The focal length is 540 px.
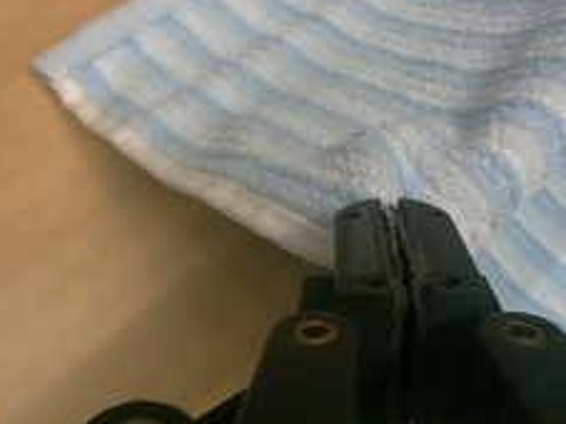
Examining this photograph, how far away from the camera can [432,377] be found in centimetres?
7.9

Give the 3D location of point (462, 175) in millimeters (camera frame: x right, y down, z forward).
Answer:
(49, -10, 144)

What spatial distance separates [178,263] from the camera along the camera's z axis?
176mm

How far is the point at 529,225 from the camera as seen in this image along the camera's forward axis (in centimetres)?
18.7

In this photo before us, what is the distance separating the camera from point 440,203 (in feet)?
0.452

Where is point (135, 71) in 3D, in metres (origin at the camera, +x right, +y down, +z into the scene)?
(-0.052, -0.051, 0.202)

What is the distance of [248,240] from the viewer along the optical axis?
18.1 centimetres

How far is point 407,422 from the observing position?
8.5 cm

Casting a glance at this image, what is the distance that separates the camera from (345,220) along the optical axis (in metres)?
0.105

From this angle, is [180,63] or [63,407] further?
[180,63]

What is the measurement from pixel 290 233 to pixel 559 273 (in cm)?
10.8

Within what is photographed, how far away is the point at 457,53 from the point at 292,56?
6.1cm

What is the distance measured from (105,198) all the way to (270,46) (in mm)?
83

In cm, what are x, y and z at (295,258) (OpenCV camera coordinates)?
(0.5, 1.5, 17.9)

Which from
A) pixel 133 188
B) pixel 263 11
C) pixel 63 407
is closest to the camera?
pixel 63 407

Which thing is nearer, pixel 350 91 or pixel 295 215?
pixel 295 215

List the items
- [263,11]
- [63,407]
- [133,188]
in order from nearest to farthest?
[63,407]
[133,188]
[263,11]

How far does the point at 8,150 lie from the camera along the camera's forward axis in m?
0.187

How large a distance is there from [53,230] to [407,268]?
128 mm

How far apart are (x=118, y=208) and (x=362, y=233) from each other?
0.109m

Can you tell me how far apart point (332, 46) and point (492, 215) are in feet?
0.324

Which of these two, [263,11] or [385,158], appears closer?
[385,158]

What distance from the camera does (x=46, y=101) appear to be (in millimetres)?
195
